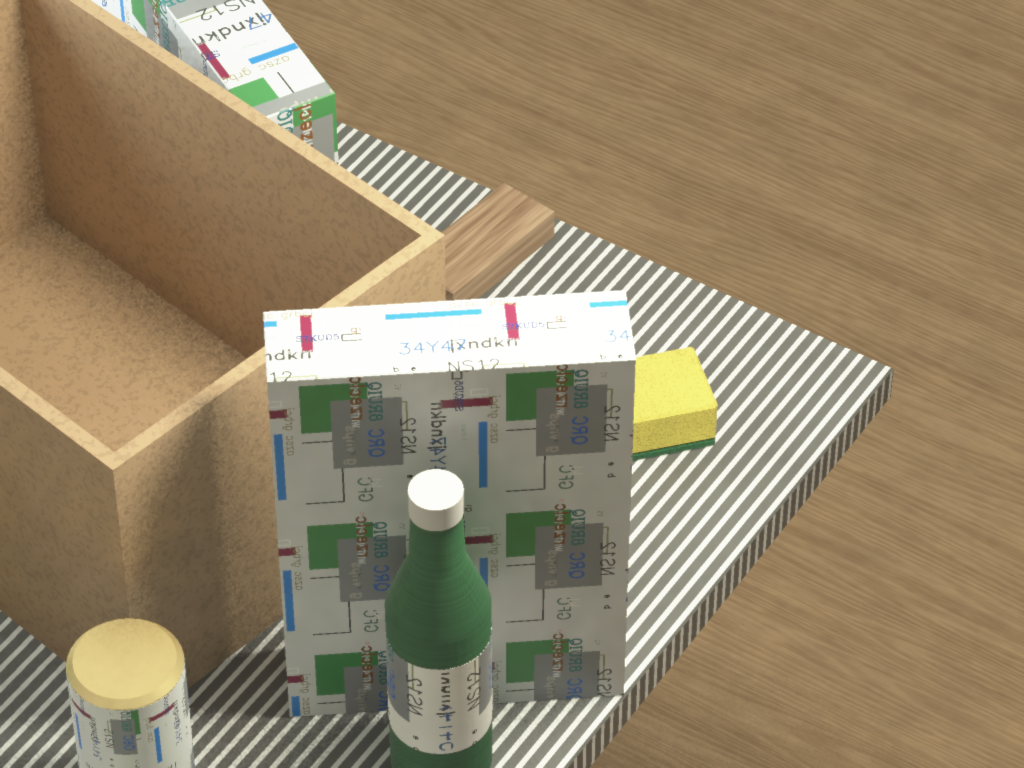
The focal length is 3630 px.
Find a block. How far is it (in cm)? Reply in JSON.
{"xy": [493, 241], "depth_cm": 240.2}
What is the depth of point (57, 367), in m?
2.350
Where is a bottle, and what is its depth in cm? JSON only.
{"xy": [438, 638], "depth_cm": 200.9}
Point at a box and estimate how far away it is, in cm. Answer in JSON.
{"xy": [512, 454], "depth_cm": 200.4}
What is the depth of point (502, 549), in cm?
206.0
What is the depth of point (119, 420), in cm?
231.7
